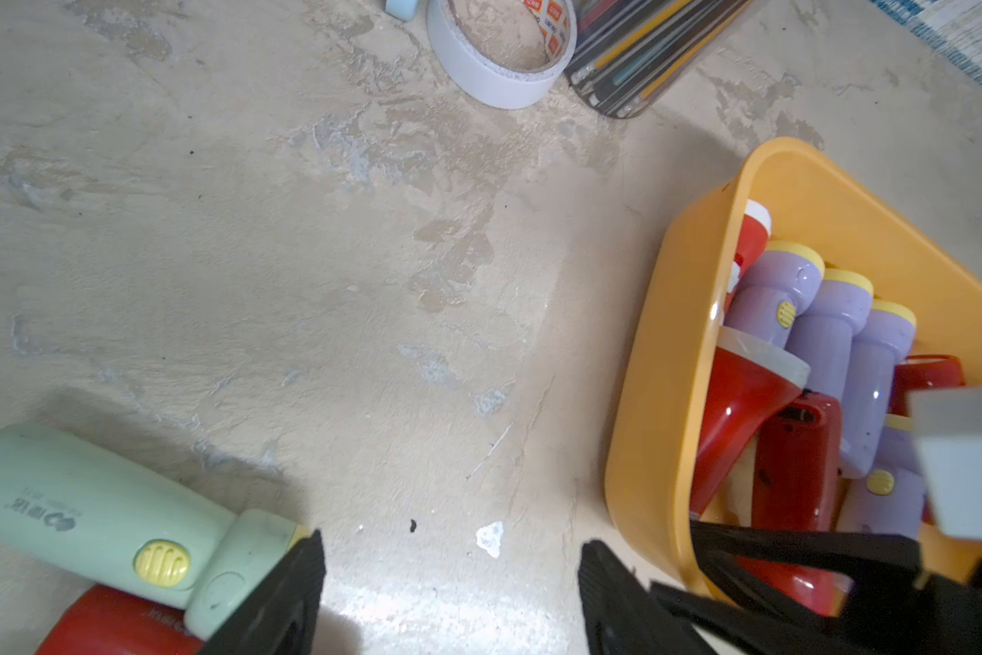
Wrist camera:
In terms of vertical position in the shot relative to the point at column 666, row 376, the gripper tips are further down.
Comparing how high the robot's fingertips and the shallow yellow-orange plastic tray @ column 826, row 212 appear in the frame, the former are lower.
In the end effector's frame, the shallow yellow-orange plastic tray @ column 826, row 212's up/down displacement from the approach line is 43 millimetres up.
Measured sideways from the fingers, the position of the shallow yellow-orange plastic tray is 234 millimetres right.
